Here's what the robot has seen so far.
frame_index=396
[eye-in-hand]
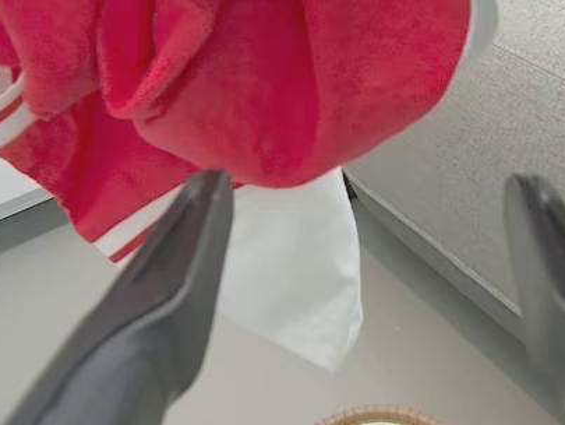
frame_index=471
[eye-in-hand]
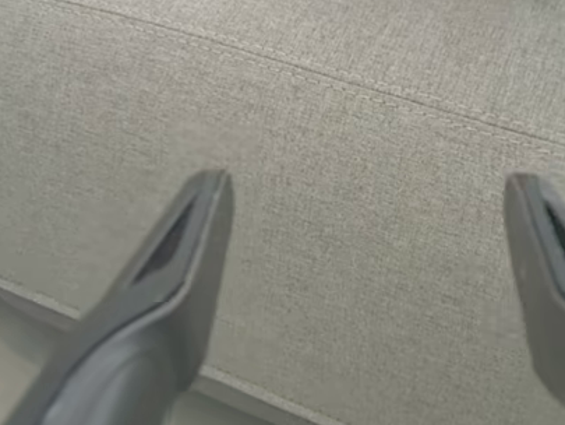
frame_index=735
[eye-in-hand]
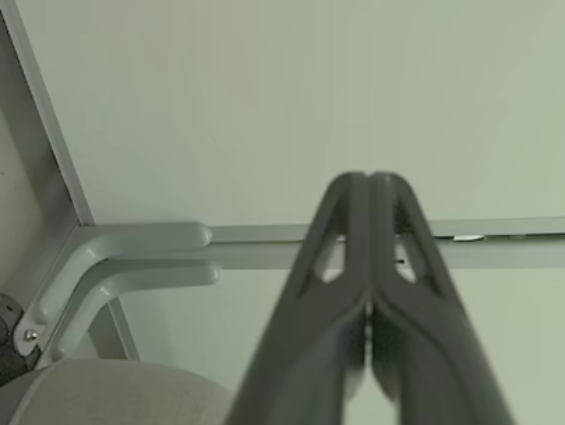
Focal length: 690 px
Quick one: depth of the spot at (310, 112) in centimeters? 81.3 centimetres
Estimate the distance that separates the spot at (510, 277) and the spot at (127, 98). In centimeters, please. 55.1 centimetres
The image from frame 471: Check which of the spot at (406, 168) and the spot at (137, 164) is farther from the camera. the spot at (137, 164)
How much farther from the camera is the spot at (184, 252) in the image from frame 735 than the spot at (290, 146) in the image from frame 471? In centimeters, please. 65.3 centimetres
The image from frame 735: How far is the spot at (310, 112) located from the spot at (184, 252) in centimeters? 29.3 centimetres
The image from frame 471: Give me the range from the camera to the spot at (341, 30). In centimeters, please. 32.7 centimetres
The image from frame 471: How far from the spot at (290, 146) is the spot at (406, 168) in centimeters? 5.7 centimetres
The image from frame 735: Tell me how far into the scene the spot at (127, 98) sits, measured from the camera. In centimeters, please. 83.5 centimetres
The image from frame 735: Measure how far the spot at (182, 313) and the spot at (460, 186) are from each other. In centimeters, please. 46.5 centimetres
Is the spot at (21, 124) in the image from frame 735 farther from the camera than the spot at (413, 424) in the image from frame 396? yep
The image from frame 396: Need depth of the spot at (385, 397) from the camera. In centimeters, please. 67.8 centimetres
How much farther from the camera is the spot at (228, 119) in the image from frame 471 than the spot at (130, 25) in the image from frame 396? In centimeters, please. 21.0 centimetres
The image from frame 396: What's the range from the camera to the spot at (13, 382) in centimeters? 74.4 centimetres
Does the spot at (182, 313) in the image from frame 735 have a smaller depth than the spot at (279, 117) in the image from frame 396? nope
